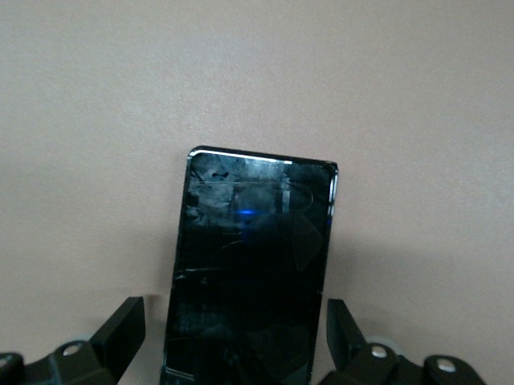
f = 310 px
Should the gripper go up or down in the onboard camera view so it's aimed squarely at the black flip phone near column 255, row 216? up
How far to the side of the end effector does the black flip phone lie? 0.009 m right
